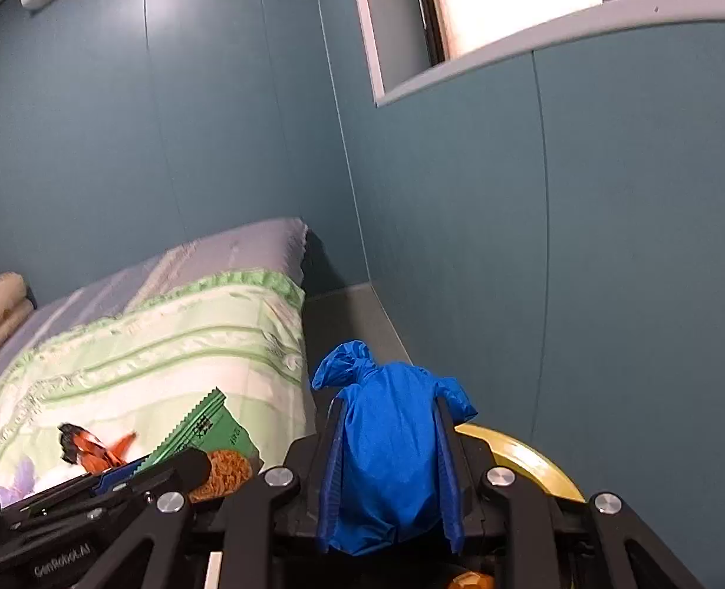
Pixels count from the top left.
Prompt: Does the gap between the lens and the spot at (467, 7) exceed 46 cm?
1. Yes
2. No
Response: 1. Yes

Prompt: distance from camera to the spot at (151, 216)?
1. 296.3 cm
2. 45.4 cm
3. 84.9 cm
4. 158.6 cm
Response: 4. 158.6 cm

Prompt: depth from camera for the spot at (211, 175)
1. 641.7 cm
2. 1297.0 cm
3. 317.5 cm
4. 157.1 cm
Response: 4. 157.1 cm

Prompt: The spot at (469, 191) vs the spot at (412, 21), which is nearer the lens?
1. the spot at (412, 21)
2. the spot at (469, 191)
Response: 2. the spot at (469, 191)

